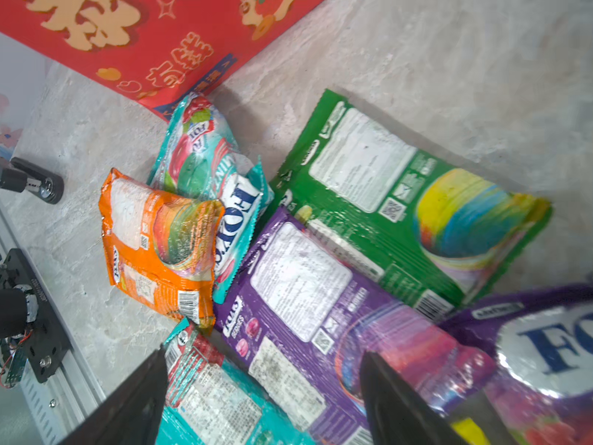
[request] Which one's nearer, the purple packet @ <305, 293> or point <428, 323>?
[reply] point <428, 323>
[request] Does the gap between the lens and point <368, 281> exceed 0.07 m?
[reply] yep
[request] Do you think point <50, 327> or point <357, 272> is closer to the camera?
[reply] point <357, 272>
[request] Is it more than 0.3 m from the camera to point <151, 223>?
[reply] nope
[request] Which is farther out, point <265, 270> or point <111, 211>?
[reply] point <111, 211>
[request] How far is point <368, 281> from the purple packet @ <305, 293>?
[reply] 0.043 m
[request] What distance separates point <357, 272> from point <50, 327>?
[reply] 0.406 m
